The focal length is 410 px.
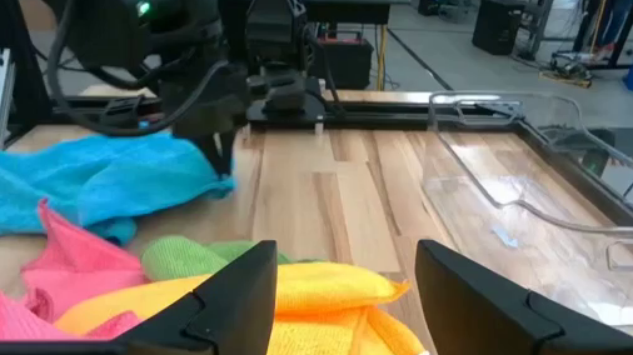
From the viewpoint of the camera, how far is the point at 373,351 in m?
0.227

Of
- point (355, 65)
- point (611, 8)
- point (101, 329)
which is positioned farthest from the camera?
point (611, 8)

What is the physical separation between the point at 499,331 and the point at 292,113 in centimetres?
55.8

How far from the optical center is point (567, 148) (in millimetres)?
537

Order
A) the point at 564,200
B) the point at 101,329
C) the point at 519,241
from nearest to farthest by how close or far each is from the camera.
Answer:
1. the point at 101,329
2. the point at 519,241
3. the point at 564,200

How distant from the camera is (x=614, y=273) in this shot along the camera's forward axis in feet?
0.886

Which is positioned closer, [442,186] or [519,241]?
[519,241]

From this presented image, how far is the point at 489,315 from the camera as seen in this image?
0.232ft

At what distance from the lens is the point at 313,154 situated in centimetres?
54.6

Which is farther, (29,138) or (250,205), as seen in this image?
(29,138)

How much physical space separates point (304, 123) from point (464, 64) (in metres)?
3.827

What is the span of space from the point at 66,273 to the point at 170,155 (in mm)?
159

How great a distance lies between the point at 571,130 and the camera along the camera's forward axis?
541mm

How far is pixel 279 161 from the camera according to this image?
1.720ft

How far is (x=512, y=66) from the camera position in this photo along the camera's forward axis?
395.9cm

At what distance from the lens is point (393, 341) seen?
0.849 ft

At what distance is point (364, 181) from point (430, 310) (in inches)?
15.61

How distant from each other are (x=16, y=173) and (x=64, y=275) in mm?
173

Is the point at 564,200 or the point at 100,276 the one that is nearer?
the point at 100,276

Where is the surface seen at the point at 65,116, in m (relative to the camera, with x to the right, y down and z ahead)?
(-0.367, -0.089, 0.590)

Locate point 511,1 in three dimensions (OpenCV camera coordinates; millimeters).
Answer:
(1981, -1788, 4141)

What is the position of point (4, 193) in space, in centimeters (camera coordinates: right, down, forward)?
(-30.4, 1.5, 39.0)

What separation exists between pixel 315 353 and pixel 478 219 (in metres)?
0.297
